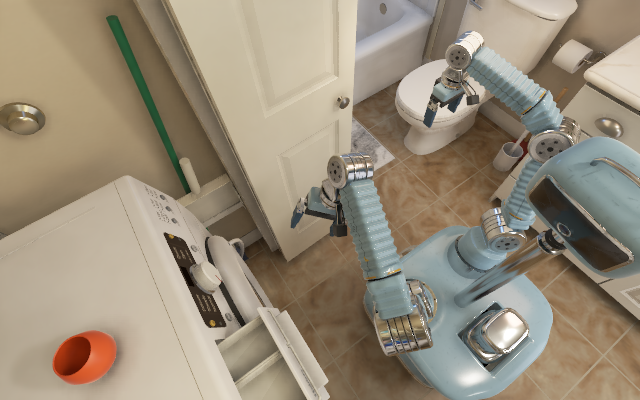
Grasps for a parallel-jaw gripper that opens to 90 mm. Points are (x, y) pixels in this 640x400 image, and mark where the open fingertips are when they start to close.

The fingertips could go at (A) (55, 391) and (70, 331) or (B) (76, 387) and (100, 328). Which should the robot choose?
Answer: B

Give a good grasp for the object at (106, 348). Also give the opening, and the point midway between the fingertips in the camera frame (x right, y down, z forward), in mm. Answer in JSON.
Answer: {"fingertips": [[74, 387], [96, 327]], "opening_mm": 90, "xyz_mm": [-394, 263, 527]}

